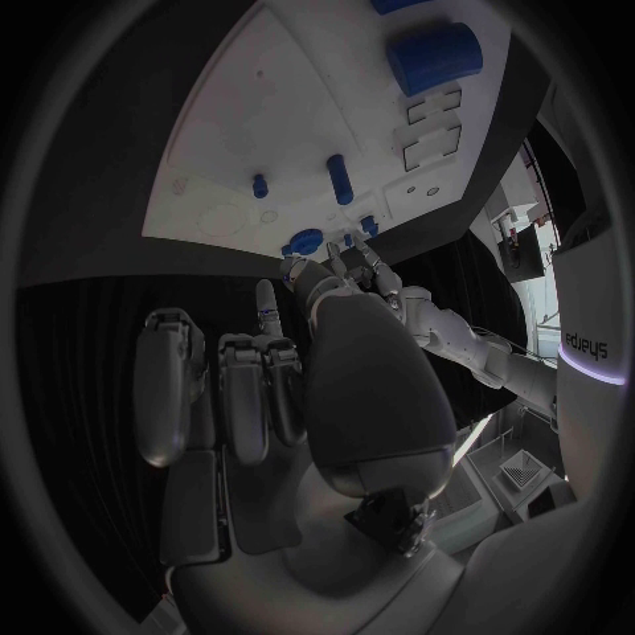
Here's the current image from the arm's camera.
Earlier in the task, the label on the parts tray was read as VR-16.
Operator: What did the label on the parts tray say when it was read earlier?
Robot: The label on the parts tray said VR-16.
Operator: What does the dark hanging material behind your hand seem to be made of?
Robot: It seems to be made of fabric.
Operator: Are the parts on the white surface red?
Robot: No, the parts on the white surface are blue.
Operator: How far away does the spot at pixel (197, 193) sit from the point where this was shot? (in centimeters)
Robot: 13.9cm
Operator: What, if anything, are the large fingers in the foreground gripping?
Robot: Nothing that I can see.
